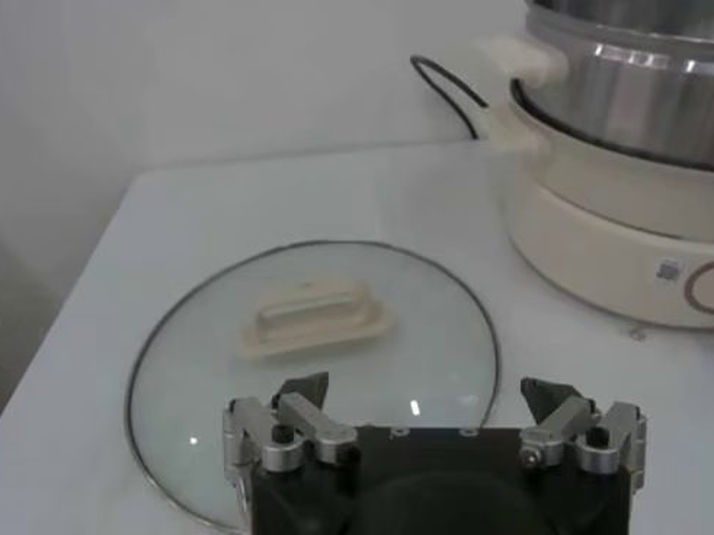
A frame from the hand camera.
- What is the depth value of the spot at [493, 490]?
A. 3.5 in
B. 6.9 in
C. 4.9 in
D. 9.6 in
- C. 4.9 in
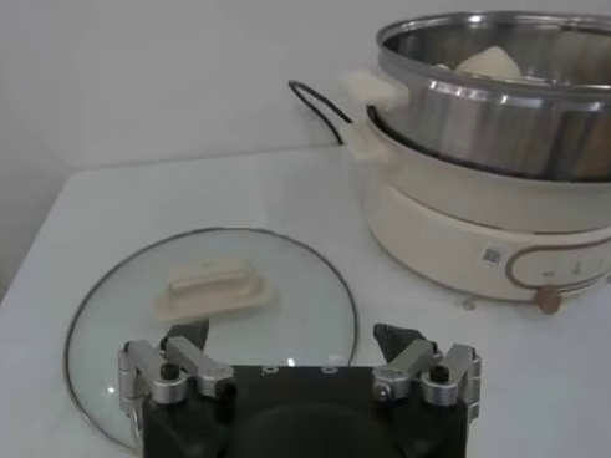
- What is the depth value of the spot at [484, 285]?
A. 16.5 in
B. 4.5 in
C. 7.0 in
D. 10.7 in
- A. 16.5 in
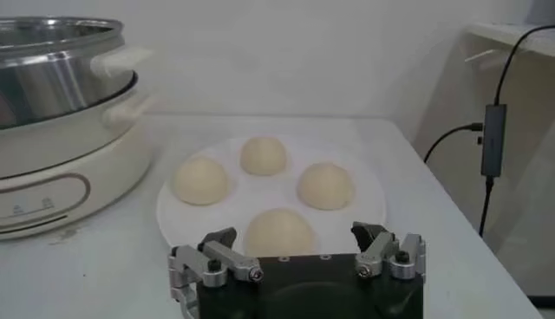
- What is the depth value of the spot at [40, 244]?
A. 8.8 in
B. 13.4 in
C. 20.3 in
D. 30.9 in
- B. 13.4 in
